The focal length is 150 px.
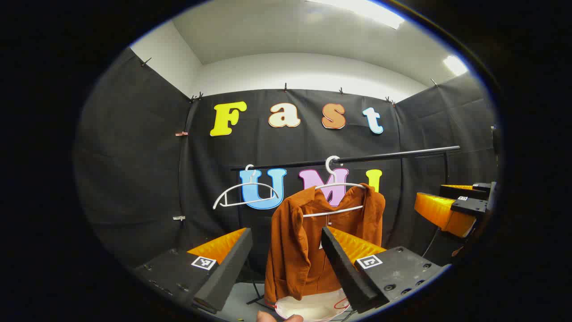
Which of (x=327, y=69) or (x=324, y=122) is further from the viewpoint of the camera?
(x=327, y=69)

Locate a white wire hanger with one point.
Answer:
[340,197]

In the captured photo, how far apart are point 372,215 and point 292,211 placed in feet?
0.861

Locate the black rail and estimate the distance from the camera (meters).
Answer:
(357, 159), 0.376 meters

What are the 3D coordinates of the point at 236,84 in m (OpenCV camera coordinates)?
(-0.499, -0.889, 1.155)

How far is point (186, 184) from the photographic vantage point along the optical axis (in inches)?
34.89

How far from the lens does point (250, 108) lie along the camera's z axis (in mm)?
1025

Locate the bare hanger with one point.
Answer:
(246,192)

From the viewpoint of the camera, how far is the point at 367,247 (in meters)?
0.083

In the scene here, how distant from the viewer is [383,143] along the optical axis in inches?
38.53

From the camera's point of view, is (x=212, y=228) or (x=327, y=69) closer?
(x=212, y=228)

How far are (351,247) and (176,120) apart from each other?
1292 mm

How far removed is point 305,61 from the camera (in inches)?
49.45

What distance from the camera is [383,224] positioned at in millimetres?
899

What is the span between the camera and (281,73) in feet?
3.939

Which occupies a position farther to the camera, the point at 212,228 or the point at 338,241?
the point at 212,228

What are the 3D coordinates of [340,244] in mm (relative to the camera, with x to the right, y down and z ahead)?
(46, 79, 96)

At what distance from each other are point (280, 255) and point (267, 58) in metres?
1.931

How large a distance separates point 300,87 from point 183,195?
143.3cm

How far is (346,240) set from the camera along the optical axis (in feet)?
0.335
